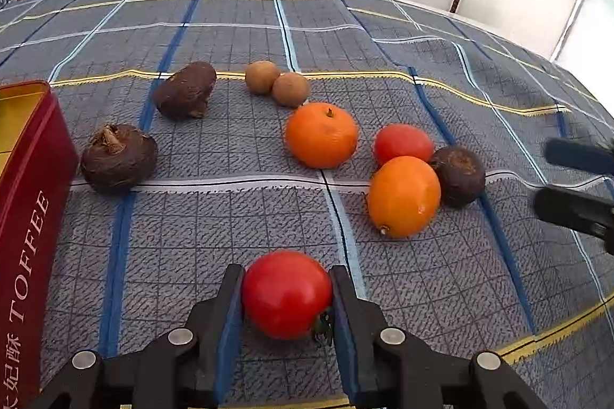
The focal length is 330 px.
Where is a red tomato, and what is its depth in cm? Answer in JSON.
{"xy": [286, 294], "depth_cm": 9.8}
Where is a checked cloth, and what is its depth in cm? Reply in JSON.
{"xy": [422, 282], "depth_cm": 14.3}
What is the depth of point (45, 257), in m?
0.114
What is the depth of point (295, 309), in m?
0.097
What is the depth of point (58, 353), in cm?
9.6
